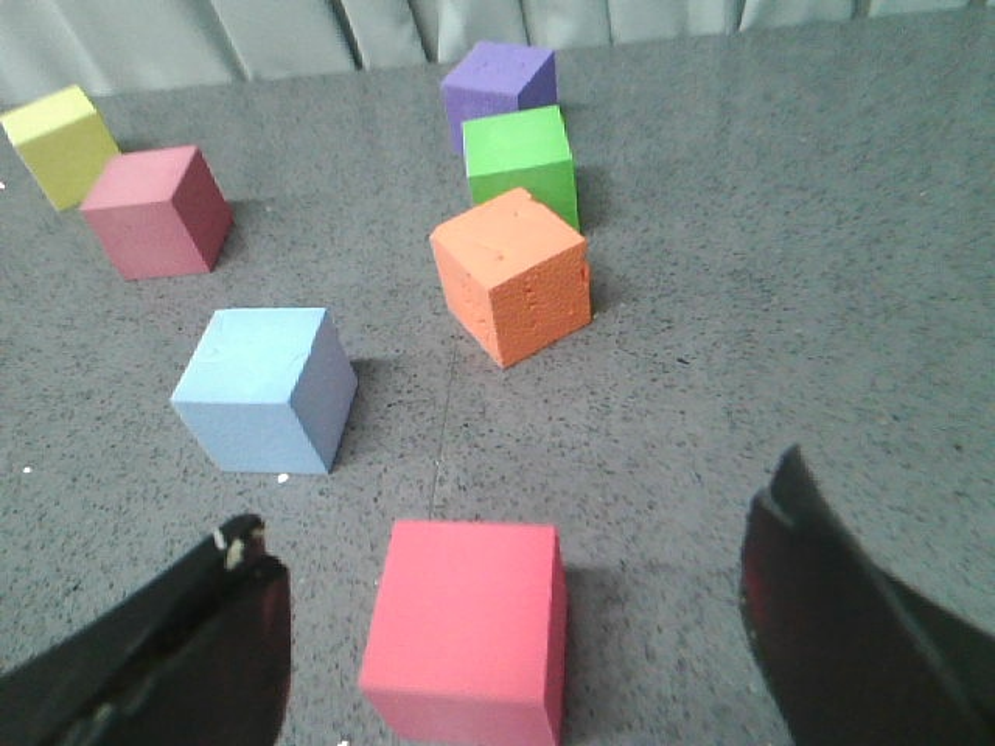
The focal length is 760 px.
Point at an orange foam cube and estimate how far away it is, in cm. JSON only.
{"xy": [509, 257], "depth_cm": 38.4}
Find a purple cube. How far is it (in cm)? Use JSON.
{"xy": [499, 78], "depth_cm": 50.8}
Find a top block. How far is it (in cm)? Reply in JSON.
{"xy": [59, 139], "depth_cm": 55.8}
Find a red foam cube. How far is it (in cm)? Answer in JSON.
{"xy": [157, 210], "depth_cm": 47.1}
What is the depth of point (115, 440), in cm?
42.0
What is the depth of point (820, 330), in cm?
40.1
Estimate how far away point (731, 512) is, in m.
0.339
